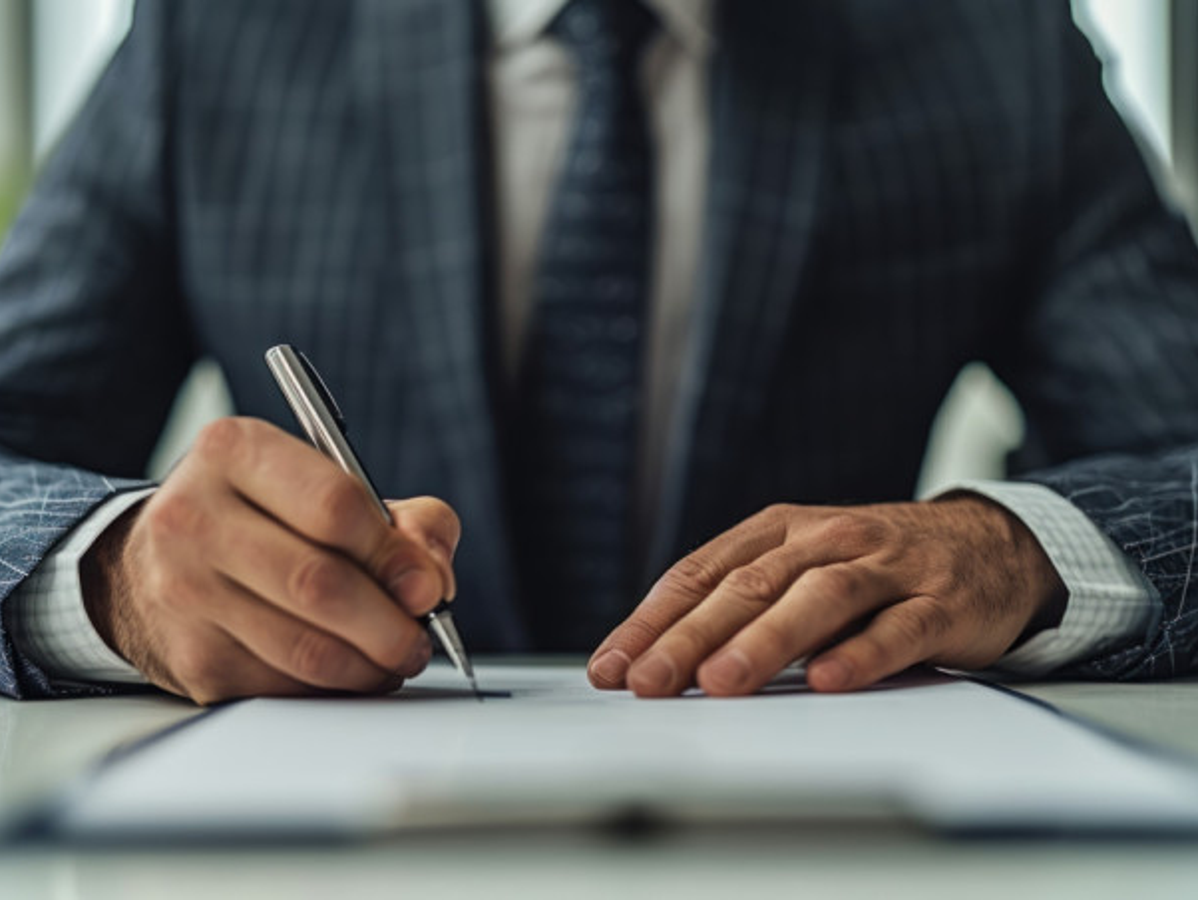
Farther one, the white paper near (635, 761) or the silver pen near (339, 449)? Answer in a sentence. The silver pen lies farther out.
